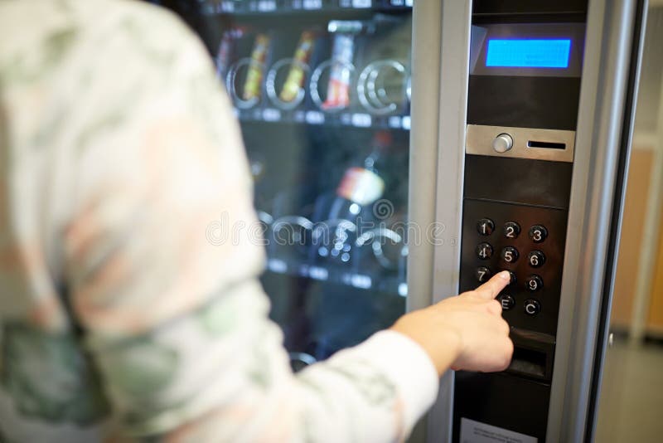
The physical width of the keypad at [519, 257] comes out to 0.107m.
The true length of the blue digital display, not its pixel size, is 0.074m.
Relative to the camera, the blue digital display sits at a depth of 0.842m.
